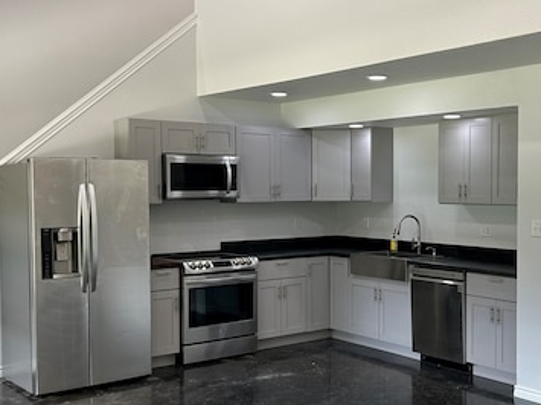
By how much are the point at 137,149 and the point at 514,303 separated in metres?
3.38

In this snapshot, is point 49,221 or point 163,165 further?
point 163,165

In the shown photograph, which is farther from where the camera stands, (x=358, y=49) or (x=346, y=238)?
(x=346, y=238)

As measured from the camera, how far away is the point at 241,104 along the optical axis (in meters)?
6.75

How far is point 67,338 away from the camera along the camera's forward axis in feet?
17.1

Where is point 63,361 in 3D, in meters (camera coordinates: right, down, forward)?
(-1.54, 1.20, 5.21)

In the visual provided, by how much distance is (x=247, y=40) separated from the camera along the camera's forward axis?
5.86 meters

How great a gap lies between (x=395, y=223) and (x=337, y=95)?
1.52m

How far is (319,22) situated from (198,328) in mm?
2814

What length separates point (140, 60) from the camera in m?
6.20

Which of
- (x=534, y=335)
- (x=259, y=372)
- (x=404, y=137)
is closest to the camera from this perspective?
(x=534, y=335)

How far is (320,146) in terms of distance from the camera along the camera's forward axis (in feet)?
22.9

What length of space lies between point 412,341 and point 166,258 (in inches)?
92.9

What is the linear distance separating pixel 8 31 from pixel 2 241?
2391 millimetres

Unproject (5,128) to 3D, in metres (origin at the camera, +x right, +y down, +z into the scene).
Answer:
(-2.58, -0.72, 6.92)

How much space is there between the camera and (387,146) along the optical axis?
692cm

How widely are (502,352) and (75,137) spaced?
156 inches

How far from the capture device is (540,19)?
11.6 feet

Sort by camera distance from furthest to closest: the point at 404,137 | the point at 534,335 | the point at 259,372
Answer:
the point at 404,137
the point at 259,372
the point at 534,335

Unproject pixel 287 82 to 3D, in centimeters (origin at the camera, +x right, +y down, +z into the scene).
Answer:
(14, -98, 557)

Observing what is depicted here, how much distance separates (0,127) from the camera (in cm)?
689

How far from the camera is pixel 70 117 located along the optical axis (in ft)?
19.4

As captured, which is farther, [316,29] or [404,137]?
[404,137]
